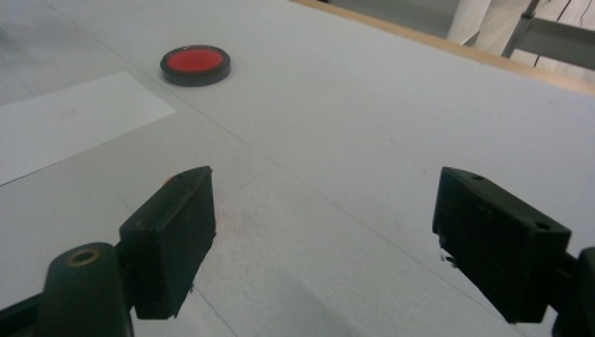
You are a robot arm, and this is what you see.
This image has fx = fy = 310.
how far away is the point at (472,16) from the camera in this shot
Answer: It's roughly 1750 mm from the lens.
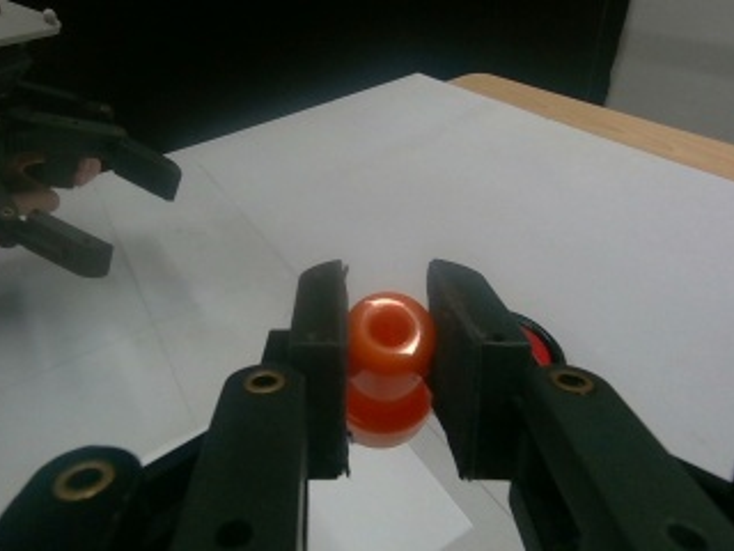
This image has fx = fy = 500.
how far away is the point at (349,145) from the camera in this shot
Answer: It's roughly 469 mm from the lens.
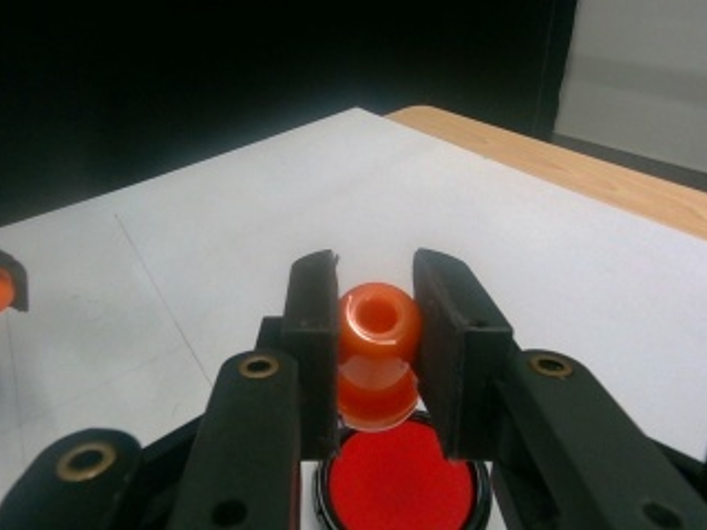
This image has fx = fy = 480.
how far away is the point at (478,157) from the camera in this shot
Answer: It's roughly 440 mm from the lens.
